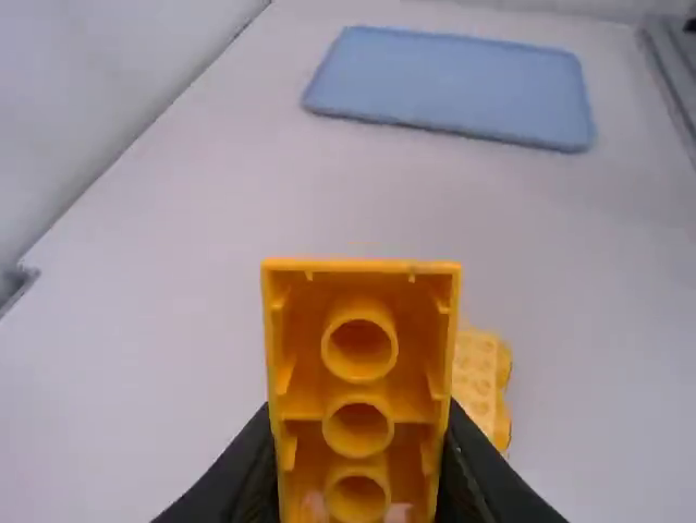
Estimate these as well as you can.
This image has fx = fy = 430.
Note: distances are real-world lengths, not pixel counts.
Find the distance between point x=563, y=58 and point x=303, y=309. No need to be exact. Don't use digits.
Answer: seven hundred seventy-one millimetres
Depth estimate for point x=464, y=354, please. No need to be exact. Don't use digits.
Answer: two hundred ninety-five millimetres
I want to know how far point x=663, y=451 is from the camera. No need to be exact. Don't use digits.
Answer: two hundred ninety millimetres
